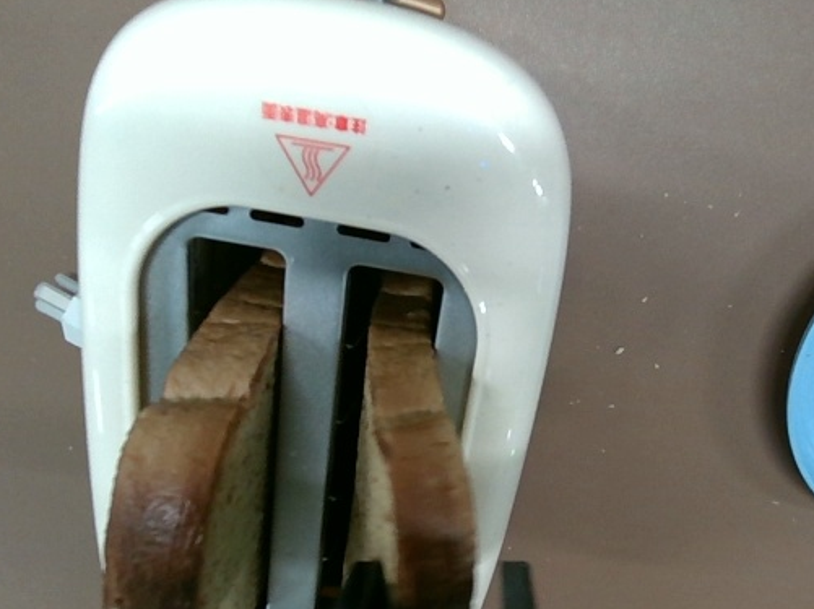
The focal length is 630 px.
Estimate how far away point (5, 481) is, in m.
0.37
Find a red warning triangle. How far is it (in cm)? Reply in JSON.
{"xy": [316, 158], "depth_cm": 14.5}
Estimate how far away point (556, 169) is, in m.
0.15
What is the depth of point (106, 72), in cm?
14.4
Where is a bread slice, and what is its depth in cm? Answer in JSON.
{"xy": [186, 522], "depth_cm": 12.9}
